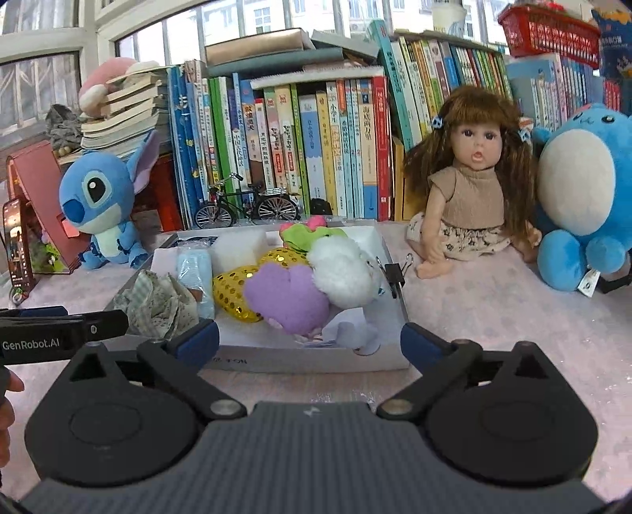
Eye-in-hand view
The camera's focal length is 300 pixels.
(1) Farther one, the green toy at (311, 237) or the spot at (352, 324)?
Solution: The green toy at (311, 237)
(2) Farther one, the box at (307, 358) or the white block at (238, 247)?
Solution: The white block
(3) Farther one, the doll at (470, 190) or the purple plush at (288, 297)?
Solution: The doll
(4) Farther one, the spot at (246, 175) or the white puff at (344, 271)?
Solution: The spot at (246, 175)
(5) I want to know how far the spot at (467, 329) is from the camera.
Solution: Approximately 24.7 cm
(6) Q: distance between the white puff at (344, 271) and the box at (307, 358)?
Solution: Approximately 8.5 cm
